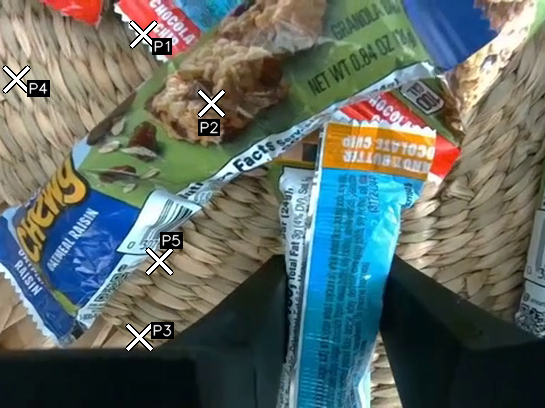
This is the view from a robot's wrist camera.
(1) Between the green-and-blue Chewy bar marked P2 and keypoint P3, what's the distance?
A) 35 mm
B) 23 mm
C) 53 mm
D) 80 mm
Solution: D
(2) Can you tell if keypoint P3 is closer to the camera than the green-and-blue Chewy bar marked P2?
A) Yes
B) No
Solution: B
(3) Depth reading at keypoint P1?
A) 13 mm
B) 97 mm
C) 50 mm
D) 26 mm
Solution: B
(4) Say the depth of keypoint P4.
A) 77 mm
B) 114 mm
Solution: B
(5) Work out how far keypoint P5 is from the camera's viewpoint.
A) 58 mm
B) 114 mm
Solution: B
